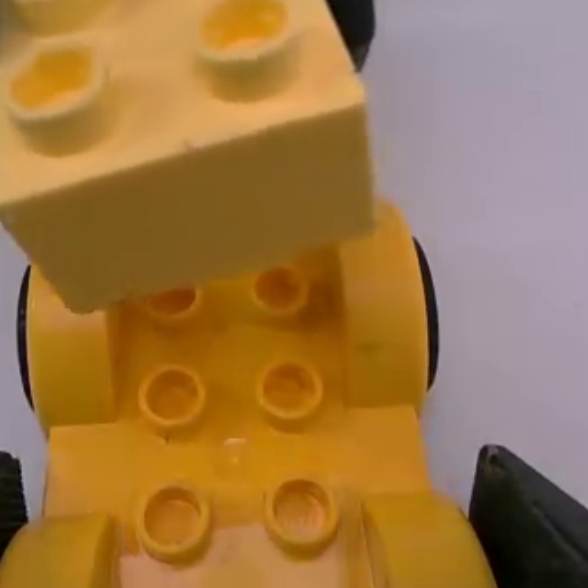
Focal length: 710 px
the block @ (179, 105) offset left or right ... 0.6 centimetres to the left
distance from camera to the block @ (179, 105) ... 6.2 centimetres
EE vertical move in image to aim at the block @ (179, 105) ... Up
